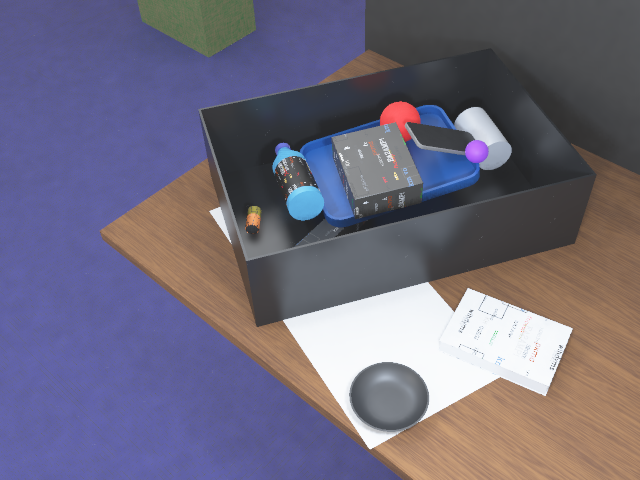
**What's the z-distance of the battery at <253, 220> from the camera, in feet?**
4.6 ft

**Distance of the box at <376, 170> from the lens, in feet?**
4.3 ft

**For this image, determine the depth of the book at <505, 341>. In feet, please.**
3.9 ft

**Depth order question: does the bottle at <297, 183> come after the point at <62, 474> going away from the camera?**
no

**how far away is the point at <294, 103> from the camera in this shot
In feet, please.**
4.8 ft

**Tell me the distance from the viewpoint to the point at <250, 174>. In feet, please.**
5.0 ft

